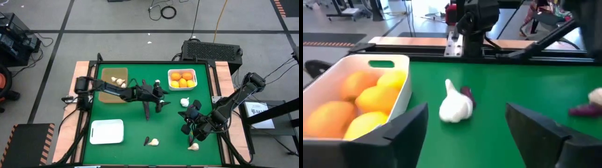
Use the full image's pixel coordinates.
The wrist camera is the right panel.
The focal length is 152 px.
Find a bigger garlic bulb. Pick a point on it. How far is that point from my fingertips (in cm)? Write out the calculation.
Where the fingertips would meet: at (467, 112), depth ≈ 11.0 cm
Bigger garlic bulb: at (454, 108), depth ≈ 27.0 cm
Ahead = object depth − fingertip depth = 27.0 − 11.0 = 16.0 cm
Right of the fingertips ≈ -0.8 cm
Down from the fingertips ≈ 2.1 cm
Distance = √(ahead² + right² + down²) = √(16.0² + (-0.8)² + 2.1²) = 16.2 cm
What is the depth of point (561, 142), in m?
0.06
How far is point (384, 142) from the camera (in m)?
0.06
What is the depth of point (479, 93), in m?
0.35
